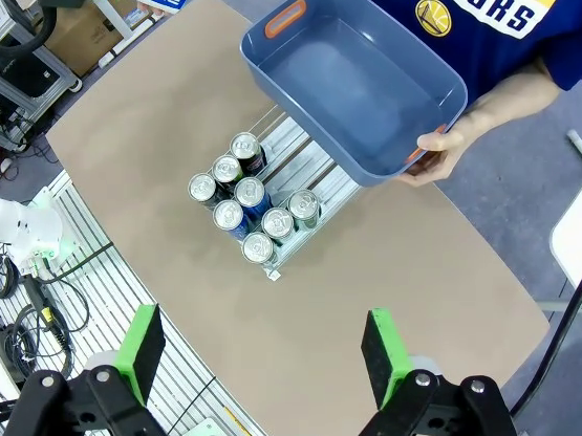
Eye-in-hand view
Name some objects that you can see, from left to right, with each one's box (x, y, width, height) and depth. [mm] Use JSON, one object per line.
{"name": "beverage can", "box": [188, 173, 41, 37], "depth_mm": 670}
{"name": "beverage can", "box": [213, 200, 37, 41], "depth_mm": 634}
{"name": "beverage can", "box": [231, 132, 35, 44], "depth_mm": 671}
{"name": "beverage can", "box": [235, 177, 37, 44], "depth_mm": 636}
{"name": "metal rack", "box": [250, 106, 111, 175], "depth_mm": 775}
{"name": "beverage can", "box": [288, 190, 33, 41], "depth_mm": 617}

